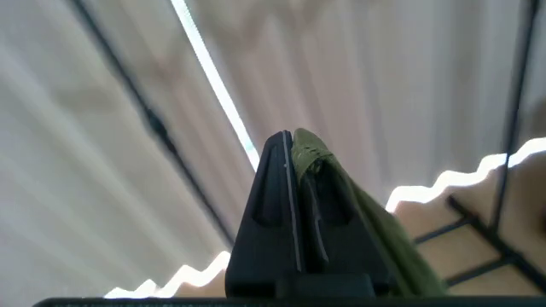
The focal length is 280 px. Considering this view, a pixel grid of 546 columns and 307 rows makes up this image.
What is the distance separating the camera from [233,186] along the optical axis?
95.3 centimetres

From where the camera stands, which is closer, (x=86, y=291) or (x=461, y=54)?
(x=461, y=54)

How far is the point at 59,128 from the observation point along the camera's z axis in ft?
2.46

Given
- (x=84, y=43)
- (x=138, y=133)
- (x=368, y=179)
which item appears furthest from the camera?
(x=368, y=179)

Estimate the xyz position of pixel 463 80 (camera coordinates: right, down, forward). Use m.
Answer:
(0.611, -0.225, 0.862)

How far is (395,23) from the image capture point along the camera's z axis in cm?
73.8

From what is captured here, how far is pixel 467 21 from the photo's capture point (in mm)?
761

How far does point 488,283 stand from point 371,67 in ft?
2.44

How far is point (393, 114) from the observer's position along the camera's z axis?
0.90 m

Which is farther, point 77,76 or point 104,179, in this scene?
point 104,179

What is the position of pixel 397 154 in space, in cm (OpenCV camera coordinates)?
(46.3, 0.8, 99.3)

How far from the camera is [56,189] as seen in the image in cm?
84.8

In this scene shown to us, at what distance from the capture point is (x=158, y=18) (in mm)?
653

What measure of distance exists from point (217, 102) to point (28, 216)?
72.7 cm

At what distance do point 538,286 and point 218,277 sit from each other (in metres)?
1.05

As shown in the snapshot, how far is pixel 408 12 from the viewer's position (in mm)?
727

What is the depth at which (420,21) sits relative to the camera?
2.436ft

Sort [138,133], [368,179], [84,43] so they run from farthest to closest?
[368,179], [138,133], [84,43]

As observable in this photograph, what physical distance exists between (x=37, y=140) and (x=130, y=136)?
0.782 ft

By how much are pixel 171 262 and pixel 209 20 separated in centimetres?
92.8

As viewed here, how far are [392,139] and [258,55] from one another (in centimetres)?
54.4

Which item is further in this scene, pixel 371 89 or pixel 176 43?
pixel 371 89

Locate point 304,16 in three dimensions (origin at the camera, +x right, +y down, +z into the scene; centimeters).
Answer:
(8.8, -34.0, 69.4)
